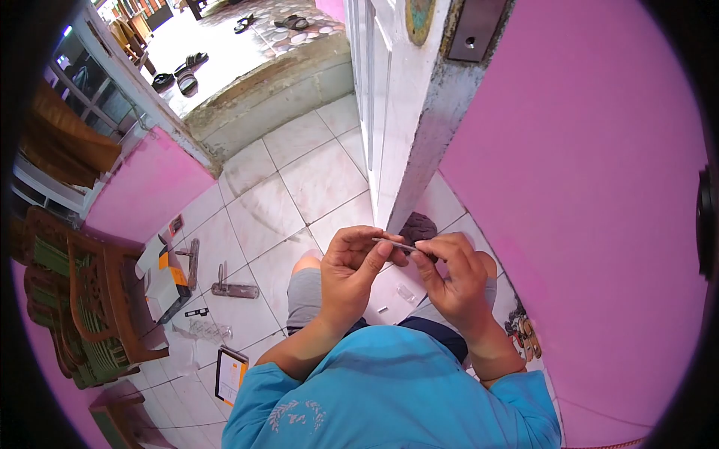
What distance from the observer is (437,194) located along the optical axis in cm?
89.2

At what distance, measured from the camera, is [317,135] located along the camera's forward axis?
99.7 centimetres

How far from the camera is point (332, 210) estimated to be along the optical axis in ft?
2.93

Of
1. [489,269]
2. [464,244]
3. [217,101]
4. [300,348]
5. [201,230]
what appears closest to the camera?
[464,244]

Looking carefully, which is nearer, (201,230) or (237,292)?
(237,292)

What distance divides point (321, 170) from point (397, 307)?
628 millimetres

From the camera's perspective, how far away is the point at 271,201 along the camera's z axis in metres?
0.91

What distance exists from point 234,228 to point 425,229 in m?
0.79

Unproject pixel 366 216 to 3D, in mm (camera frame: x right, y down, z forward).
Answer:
(6, -25, 861)

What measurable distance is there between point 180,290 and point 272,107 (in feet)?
3.01

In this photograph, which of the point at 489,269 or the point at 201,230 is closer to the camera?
the point at 489,269

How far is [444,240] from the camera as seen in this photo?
23.9 centimetres

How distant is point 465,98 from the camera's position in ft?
0.41

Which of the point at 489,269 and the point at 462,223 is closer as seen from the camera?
the point at 489,269

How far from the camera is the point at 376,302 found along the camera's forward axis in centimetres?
79.6

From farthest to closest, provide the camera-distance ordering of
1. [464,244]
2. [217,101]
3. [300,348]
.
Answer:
[217,101], [300,348], [464,244]

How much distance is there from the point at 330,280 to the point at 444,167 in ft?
2.57

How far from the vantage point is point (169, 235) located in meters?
0.84

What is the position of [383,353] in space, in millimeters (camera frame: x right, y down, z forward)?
(31, 221, 346)

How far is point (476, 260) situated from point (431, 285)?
59 mm

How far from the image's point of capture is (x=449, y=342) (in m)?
0.45

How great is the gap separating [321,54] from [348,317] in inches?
39.31

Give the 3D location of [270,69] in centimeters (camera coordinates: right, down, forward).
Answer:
(-38.8, -63.1, 73.1)
